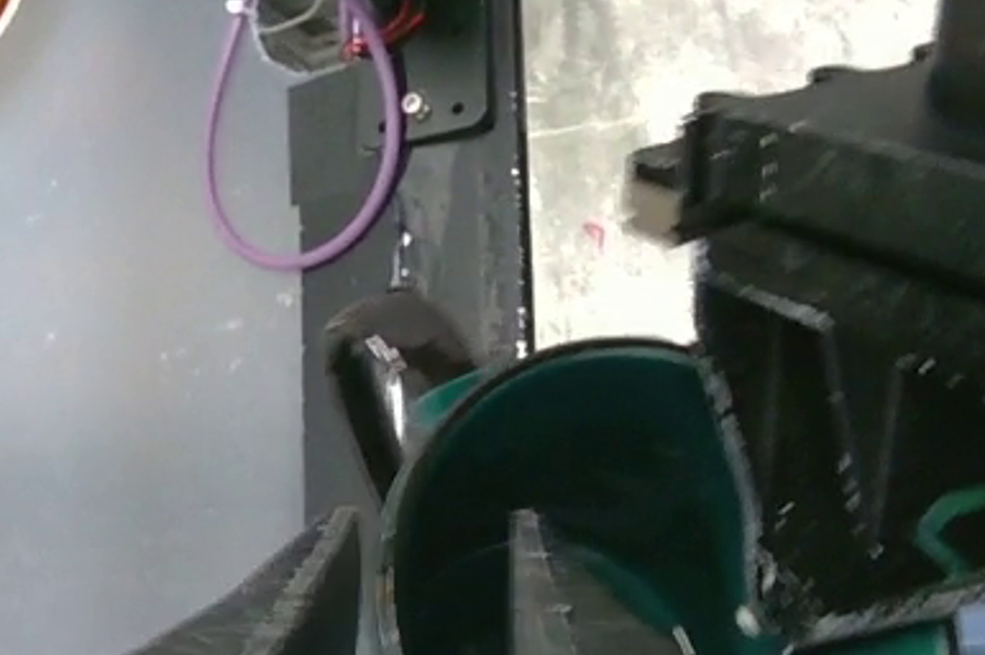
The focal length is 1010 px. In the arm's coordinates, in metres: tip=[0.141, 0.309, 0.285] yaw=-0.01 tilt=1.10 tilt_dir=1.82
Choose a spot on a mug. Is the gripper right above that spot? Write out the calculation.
Mug: at (597, 433)
Spot straight below the gripper: (430, 538)
Error right in the picture ≈ 0.014 m
Error up in the picture ≈ 0.019 m
Picture right, in the arm's axes = (cos(yaw), sin(yaw)) = (cos(-0.01), sin(-0.01)) = (1.000, -0.010)
Picture up, in the arm's axes = (-sin(yaw), cos(yaw)) = (0.010, 1.000)
Move = error right * picture right + error up * picture up = 0.014 * (1.000, -0.010) + 0.019 * (0.010, 1.000) = (0.014, 0.019) m
New position = tip + move = (0.141, 0.309) + (0.014, 0.019) = (0.155, 0.328) m
Length of the move = sqrt(0.014^2 + 0.019^2) = 0.024 m
Lined up (within 0.02 m)? 0.024 >= 0.02, so no
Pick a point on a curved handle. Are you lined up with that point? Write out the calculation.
Curved handle: at (400, 349)
Spot straight below the gripper: (430, 538)
Error right in the picture ≈ -0.014 m
Error up in the picture ≈ 0.033 m
Picture right, in the arm's axes = (cos(yaw), sin(yaw)) = (cos(-0.01), sin(-0.01)) = (1.000, -0.010)
Picture up, in the arm's axes = (-sin(yaw), cos(yaw)) = (0.010, 1.000)
Move = error right * picture right + error up * picture up = -0.014 * (1.000, -0.010) + 0.033 * (0.010, 1.000) = (-0.014, 0.033) m
New position = tip + move = (0.141, 0.309) + (-0.014, 0.033) = (0.127, 0.342) m
Length of the move = sqrt((-0.014)^2 + 0.033^2) = 0.036 m
Lined up (within 0.02 m)? 0.036 >= 0.02, so no
